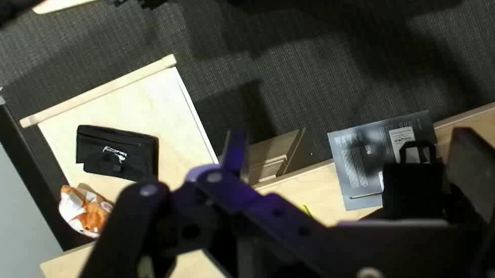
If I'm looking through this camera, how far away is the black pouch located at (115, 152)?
735 mm
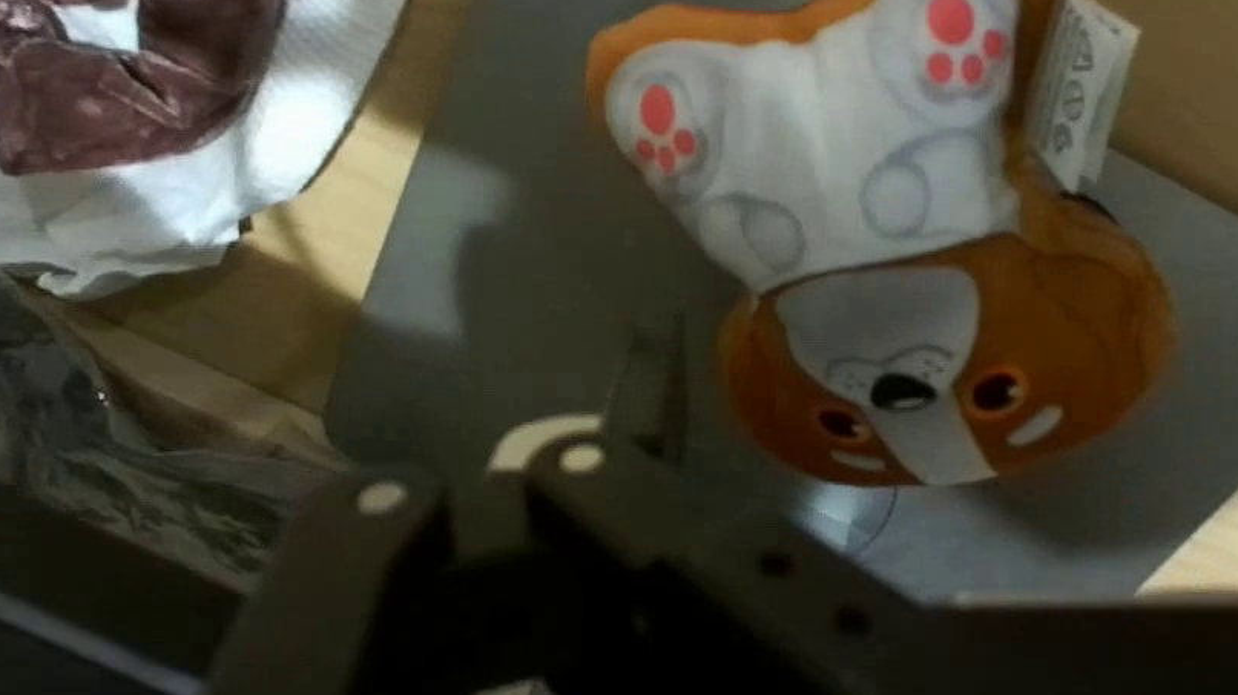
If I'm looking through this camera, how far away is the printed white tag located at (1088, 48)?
207 mm
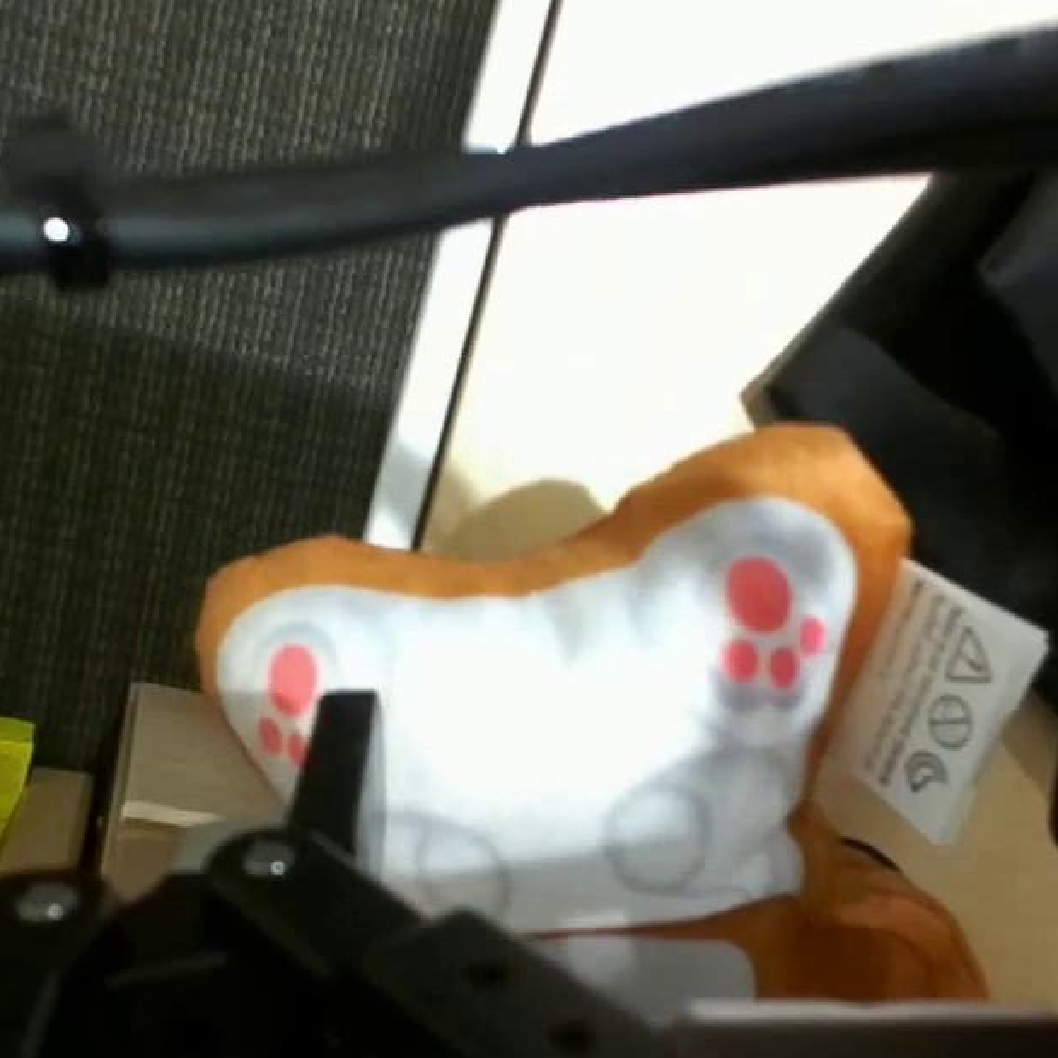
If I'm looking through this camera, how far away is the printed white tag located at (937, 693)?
168 mm
